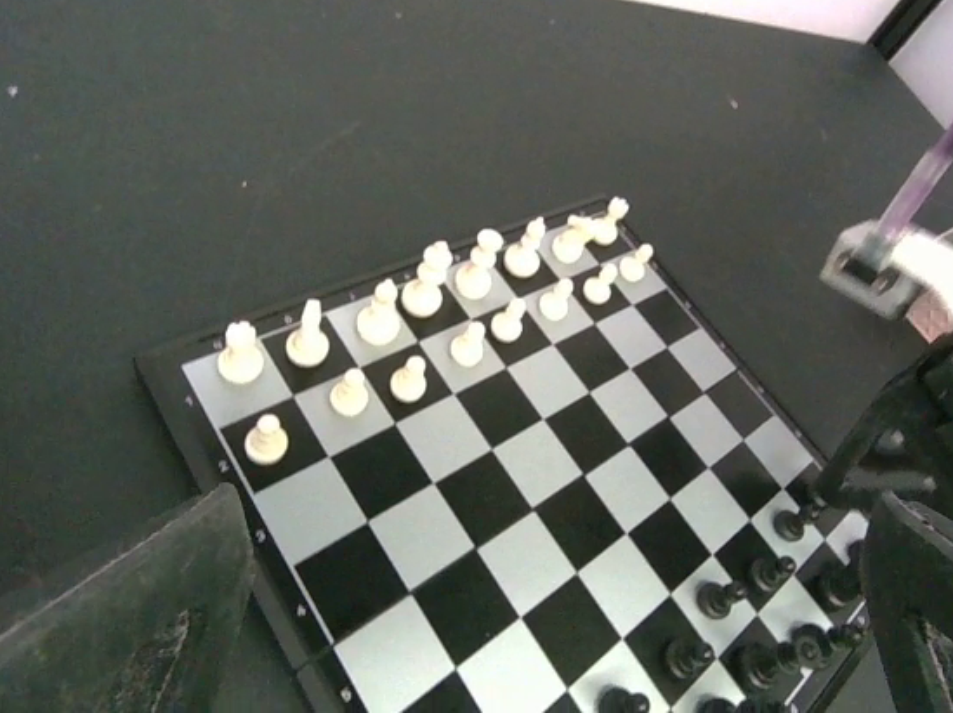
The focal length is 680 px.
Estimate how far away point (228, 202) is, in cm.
35.4
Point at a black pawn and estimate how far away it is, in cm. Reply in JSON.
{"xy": [716, 599], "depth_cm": 29.5}
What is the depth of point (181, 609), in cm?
8.0
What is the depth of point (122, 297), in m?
0.304
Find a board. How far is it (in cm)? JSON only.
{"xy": [492, 547], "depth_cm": 28.1}
